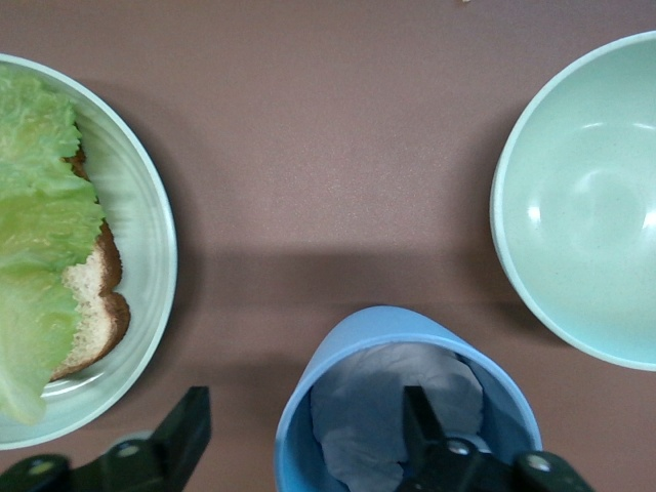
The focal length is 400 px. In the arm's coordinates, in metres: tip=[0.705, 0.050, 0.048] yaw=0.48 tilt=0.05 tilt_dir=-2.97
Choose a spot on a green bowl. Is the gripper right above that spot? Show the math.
Green bowl: at (572, 204)
Where the gripper would land: (306, 400)
Offset right in the image ~ 0.131 m
Offset up in the image ~ 0.080 m
Image right, in the arm's axes = (cos(yaw), sin(yaw)) = (cos(0.48), sin(0.48)) = (0.887, 0.462)
Image up, in the arm's axes = (-sin(yaw), cos(yaw)) = (-0.462, 0.887)
Move = offset right * image right + offset up * image up = 0.131 * (0.887, 0.462) + 0.080 * (-0.462, 0.887) = (0.079, 0.131) m
New position = tip + move = (0.705, 0.050) + (0.079, 0.131) = (0.784, 0.181) m
Length of the move = sqrt(0.079**2 + 0.131**2) = 0.153 m
Lined up (within 0.02 m)? 0.153 >= 0.02, so no
